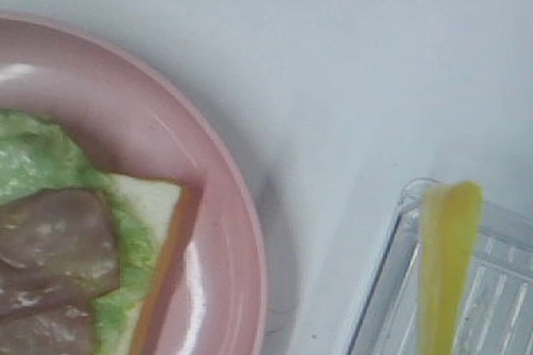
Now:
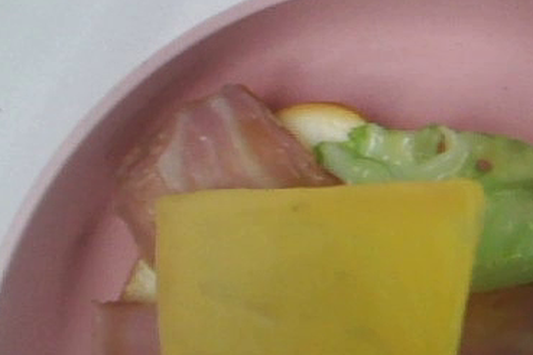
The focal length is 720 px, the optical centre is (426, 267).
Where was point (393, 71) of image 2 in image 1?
out of view
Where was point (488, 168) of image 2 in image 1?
out of view
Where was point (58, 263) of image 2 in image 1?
out of view
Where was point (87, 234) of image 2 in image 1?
out of view
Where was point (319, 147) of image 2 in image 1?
out of view
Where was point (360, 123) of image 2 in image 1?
out of view
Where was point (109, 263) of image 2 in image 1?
out of view
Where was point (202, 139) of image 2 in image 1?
out of view
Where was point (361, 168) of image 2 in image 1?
out of view
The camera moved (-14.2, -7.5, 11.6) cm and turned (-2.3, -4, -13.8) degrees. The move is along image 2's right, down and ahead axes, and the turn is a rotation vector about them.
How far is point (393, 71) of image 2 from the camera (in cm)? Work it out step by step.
In image 1: out of view, so can't triangulate
Depth ≈ 18.4 cm
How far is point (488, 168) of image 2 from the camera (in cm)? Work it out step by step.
In image 1: out of view, so can't triangulate
Depth ≈ 17.0 cm
